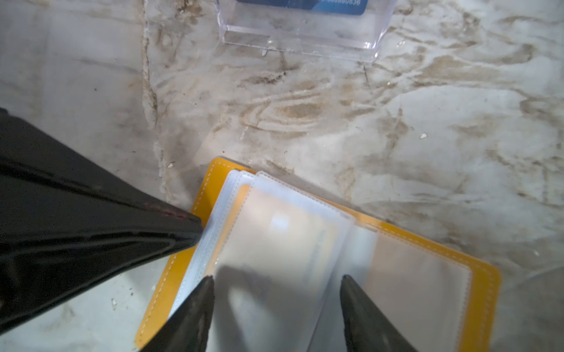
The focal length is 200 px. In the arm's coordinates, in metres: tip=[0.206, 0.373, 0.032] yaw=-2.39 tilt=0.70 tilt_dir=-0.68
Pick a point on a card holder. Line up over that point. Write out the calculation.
Card holder: pixel (175, 274)
Spot straight below the gripper: (276, 285)
Gap right in the image ≈ -0.057 m
Gap up in the image ≈ 0.002 m
Image right, in the arm's axes = (cos(yaw), sin(yaw)) = (cos(-2.39), sin(-2.39)) = (-0.731, -0.683)
Image up, in the arm's axes = (-sin(yaw), cos(yaw)) = (0.683, -0.731)
Move = gap right · image right + gap up · image up = -0.057 · (-0.731, -0.683) + 0.002 · (0.683, -0.731) = (0.043, 0.037) m
New position = tip + move = (0.206, 0.373) + (0.043, 0.037) = (0.249, 0.410) m
Length of the move = √(0.043² + 0.037²) = 0.057 m
Lined up already (within 0.02 m)? 0.057 ≥ 0.02, so no
